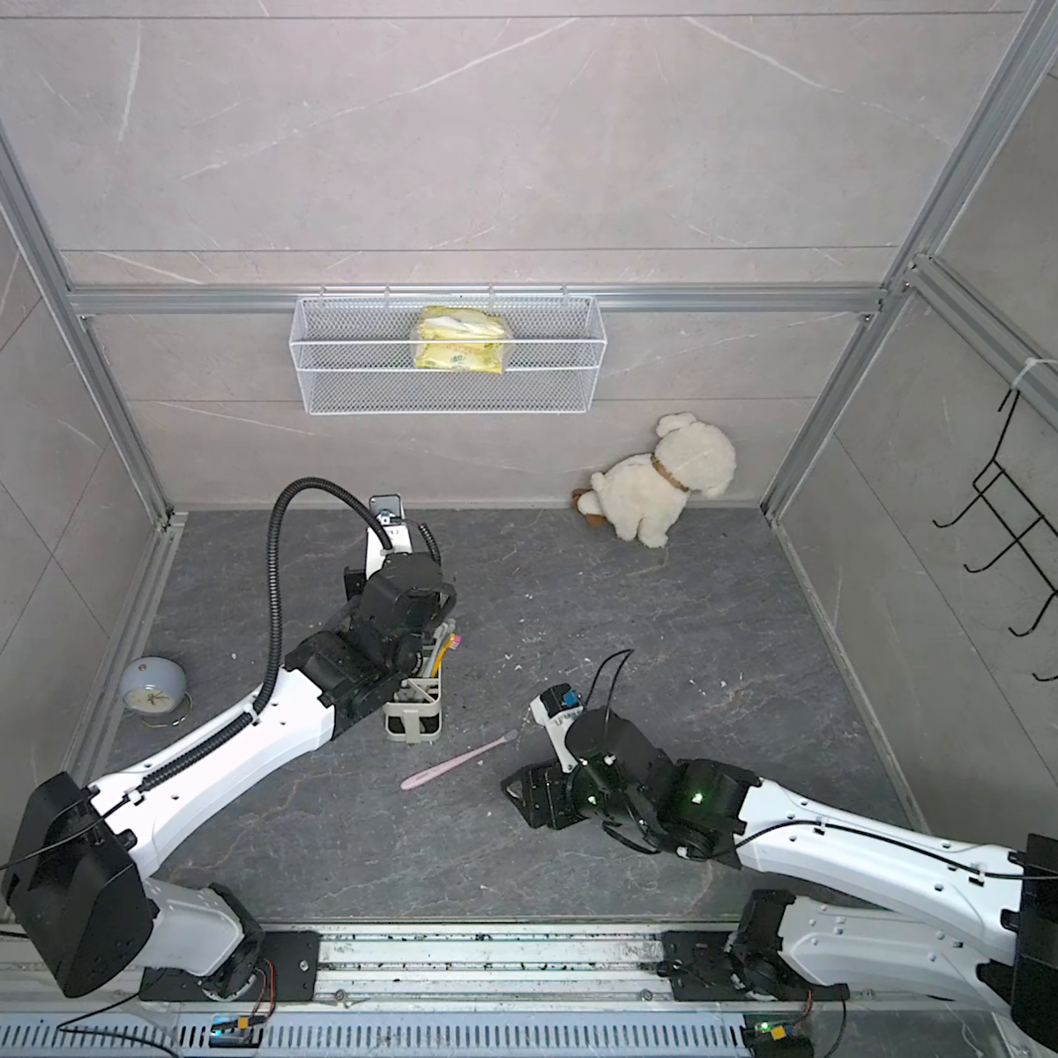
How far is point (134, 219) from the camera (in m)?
0.866
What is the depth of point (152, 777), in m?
0.453
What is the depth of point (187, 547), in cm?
117.9
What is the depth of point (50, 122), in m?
0.775
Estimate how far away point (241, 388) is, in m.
1.065
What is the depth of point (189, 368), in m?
1.045
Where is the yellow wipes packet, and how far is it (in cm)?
(451, 338), 89.5 cm
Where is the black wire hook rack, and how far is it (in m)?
(995, 470), 0.775 m
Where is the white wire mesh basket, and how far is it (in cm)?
(387, 353), 91.7 cm
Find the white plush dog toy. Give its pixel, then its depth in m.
(642, 497), 1.116 m
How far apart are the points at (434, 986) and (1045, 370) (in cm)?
96.8
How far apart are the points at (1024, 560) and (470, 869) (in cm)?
74.9
